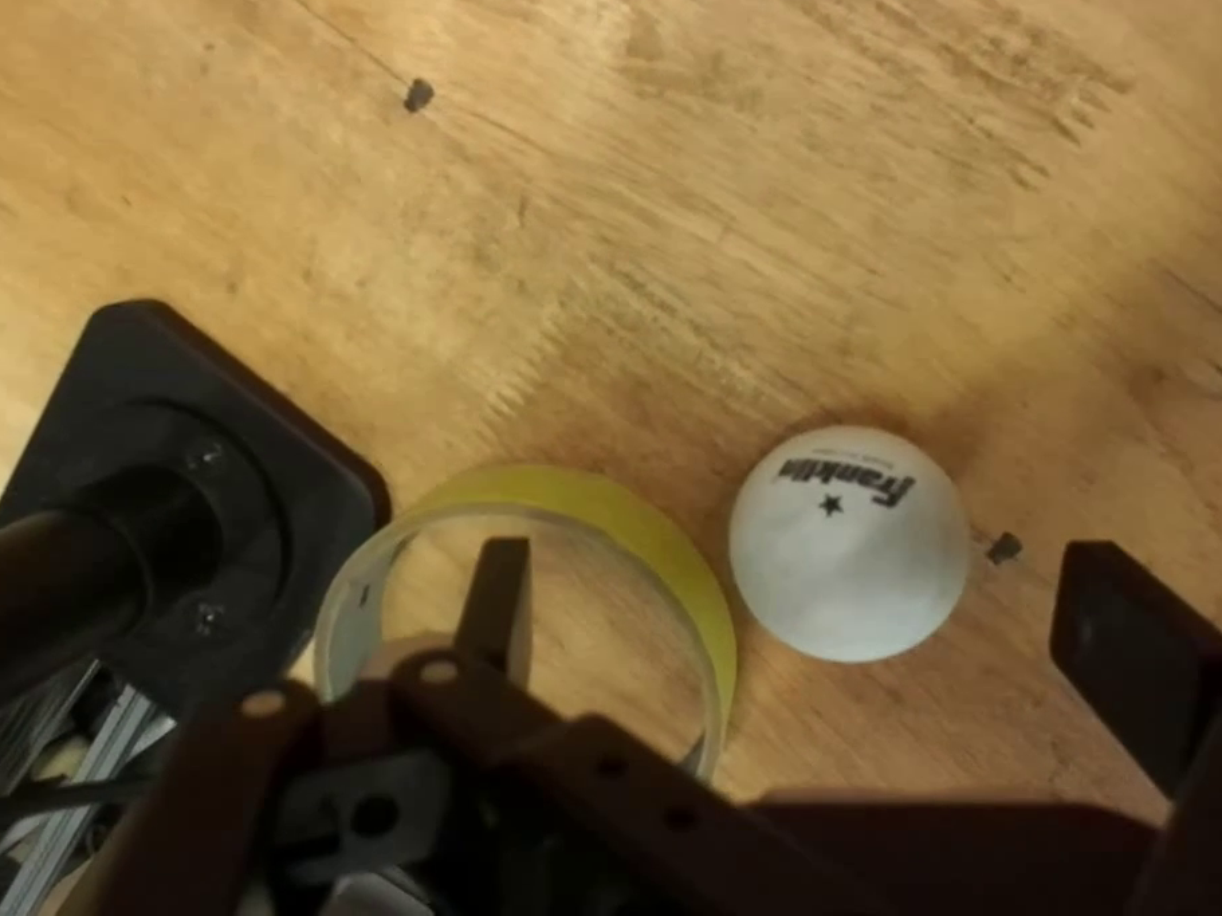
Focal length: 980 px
**From the middle of the image, which direction, left or right, should a sideways sweep go so that it reaches the border having never met the white ball?**
left

**Were the yellowish tape roll and the white ball swapped, would the camera then see the yellowish tape roll to the right or left of the white ball?**
right

